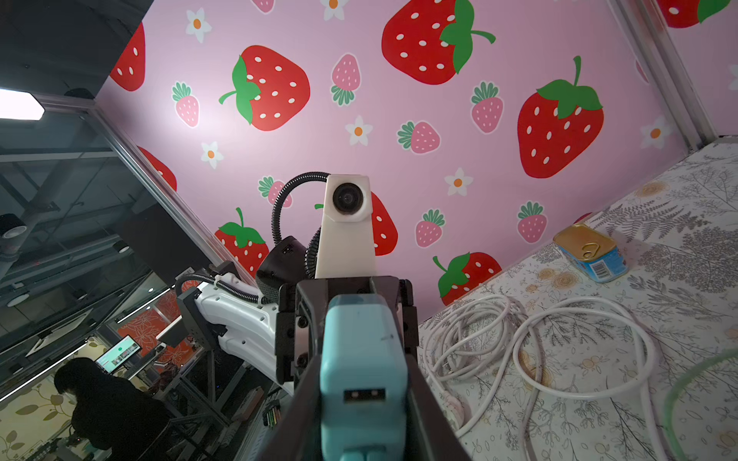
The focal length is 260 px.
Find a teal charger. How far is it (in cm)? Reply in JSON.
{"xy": [362, 362], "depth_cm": 7.4}
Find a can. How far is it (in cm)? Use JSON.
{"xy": [590, 250], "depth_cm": 40.7}
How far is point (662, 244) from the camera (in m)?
0.390
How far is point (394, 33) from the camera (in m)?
0.543
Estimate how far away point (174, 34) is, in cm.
59.8
